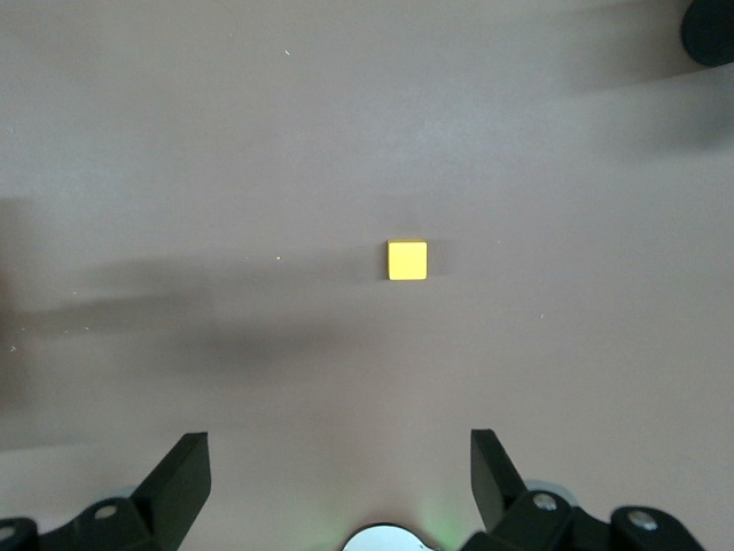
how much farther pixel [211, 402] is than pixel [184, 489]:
56cm.
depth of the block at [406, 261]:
59cm.
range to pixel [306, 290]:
65cm.
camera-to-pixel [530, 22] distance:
57cm.
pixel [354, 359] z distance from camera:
67cm.
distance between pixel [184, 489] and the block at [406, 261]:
48cm.
